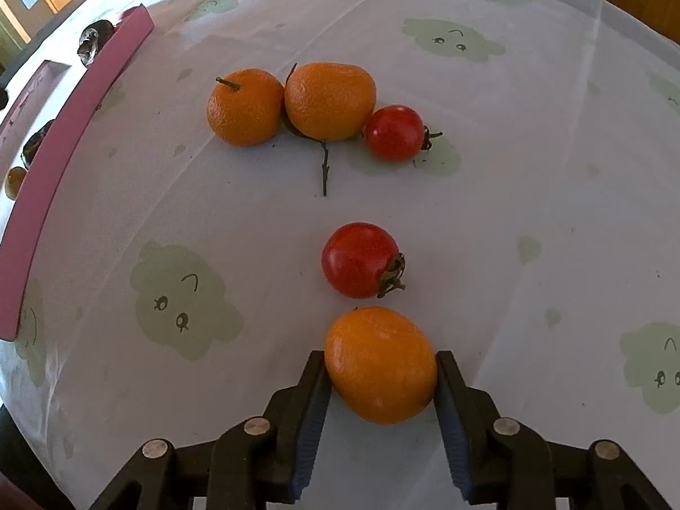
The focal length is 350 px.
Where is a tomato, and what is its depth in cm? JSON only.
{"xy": [360, 257], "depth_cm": 11.6}
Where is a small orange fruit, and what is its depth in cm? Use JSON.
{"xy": [329, 99], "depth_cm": 13.0}
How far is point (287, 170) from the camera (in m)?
0.151
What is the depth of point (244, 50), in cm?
18.3
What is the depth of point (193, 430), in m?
0.114
